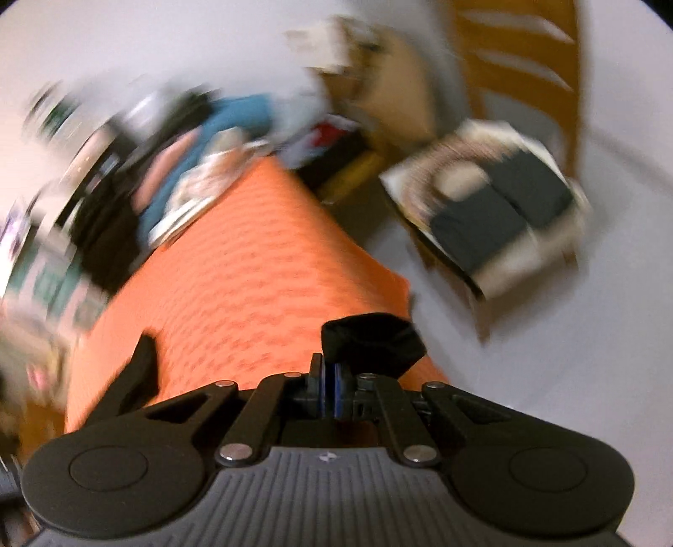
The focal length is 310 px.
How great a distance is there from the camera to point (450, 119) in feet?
3.795

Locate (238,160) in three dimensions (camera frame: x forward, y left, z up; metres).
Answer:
(0.585, 0.177, 0.273)

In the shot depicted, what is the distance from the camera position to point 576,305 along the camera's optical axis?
2.652ft

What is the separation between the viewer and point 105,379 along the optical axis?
1.661 ft

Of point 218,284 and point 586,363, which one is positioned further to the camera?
point 586,363

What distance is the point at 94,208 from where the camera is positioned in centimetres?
54.3

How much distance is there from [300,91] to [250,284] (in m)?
1.279

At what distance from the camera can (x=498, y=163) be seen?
24.91 inches

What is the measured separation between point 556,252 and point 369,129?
0.755 m

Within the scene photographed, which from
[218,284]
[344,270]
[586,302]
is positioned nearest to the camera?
[344,270]

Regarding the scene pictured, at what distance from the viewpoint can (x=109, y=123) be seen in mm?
877

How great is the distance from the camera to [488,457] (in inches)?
2.06

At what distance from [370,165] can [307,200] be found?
69.2cm

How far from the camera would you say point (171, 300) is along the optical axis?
0.484 meters

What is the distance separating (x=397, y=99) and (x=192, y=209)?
674 millimetres

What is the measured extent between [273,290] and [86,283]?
0.697 metres

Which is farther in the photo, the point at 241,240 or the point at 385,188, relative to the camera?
the point at 385,188

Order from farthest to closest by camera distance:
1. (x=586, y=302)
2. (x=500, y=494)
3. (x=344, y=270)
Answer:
(x=586, y=302), (x=344, y=270), (x=500, y=494)

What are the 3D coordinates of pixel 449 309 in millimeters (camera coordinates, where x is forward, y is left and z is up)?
(1084, -456, -54)

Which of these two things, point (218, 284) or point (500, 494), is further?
point (218, 284)

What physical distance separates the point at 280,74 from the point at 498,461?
1.549m

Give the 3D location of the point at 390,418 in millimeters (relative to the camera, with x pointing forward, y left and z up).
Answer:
(71, -16, -30)

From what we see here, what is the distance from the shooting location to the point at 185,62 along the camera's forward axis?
97.0 centimetres
